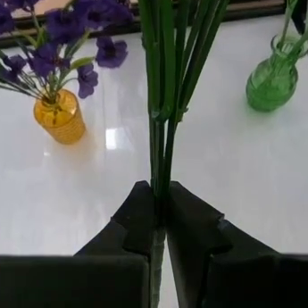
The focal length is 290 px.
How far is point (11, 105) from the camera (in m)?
0.565
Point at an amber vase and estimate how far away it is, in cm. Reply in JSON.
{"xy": [58, 118], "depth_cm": 44.6}
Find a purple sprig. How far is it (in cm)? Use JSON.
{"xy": [158, 121], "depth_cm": 10.6}
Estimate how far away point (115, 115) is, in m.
0.534
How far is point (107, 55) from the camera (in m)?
0.217
